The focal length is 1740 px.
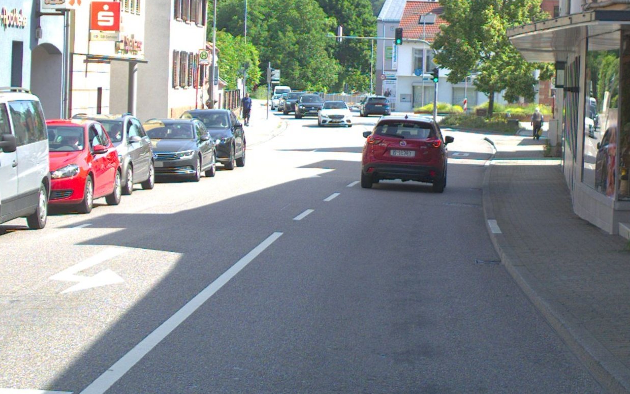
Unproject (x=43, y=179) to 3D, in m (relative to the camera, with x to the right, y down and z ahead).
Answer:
(-3.30, -0.21, 21.14)

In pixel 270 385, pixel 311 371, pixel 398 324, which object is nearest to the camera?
pixel 270 385

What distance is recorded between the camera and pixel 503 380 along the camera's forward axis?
11152mm

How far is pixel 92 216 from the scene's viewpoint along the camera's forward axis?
1043 inches

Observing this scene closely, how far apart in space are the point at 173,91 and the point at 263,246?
3709cm

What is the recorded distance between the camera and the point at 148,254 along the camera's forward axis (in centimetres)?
1931

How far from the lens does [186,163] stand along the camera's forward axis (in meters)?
39.4

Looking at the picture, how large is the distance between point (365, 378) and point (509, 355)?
1933 mm

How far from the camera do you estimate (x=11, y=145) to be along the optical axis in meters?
20.6

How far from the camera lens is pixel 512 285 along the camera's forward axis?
18304 millimetres

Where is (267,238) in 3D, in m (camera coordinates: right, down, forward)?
(-0.62, 0.54, 22.66)

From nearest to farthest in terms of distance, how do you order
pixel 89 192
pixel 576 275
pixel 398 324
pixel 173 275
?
pixel 398 324
pixel 173 275
pixel 576 275
pixel 89 192

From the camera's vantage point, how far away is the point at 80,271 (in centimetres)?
1693

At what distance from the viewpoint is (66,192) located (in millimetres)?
22456

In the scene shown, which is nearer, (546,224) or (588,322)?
(588,322)

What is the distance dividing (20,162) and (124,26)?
27.8 meters

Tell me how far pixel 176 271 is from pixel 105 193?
9.90m

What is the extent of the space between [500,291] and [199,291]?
3636 millimetres

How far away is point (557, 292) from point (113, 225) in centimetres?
873

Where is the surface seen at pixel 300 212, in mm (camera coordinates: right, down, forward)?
(-245, 255, 28735)

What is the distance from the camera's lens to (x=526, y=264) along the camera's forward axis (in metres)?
21.0

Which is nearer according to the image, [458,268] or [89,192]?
[458,268]

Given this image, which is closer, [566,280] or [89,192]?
[566,280]
